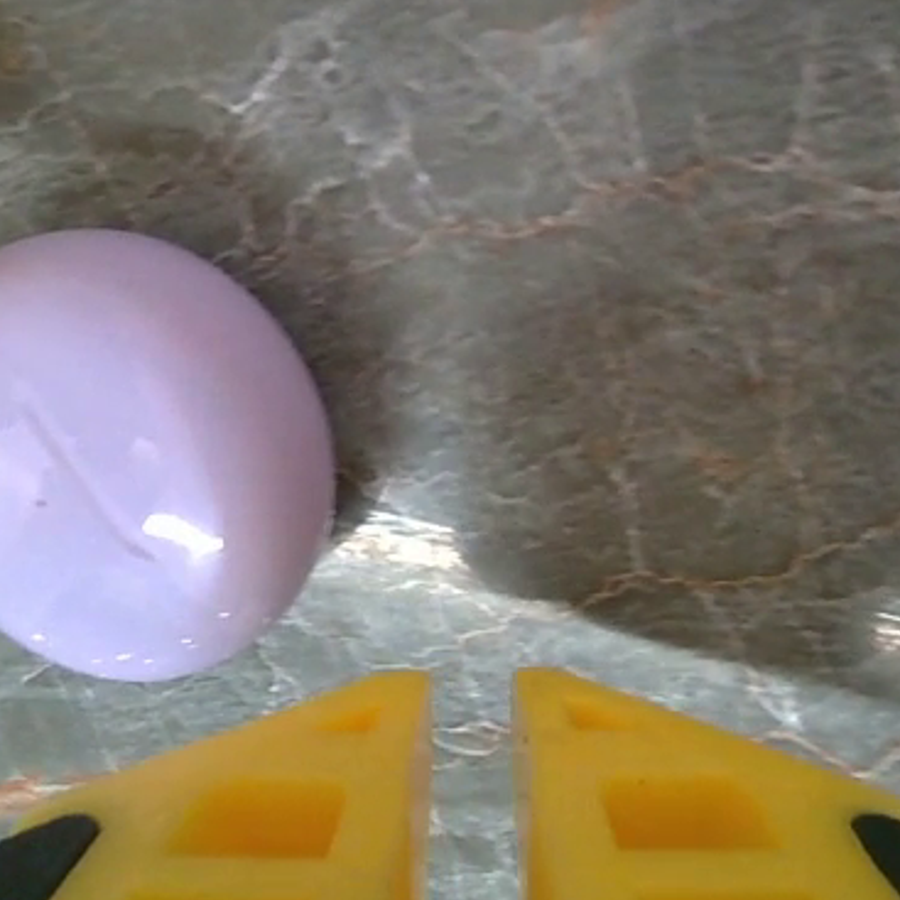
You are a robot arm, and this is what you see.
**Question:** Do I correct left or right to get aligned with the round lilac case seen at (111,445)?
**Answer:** Left.

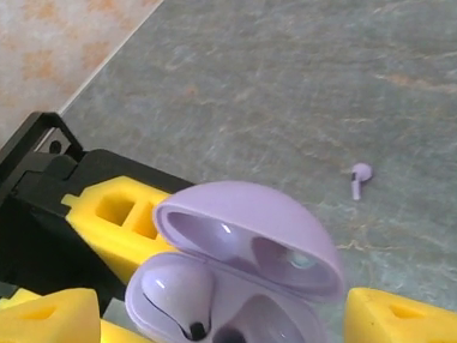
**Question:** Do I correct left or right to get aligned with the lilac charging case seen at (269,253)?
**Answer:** Right.

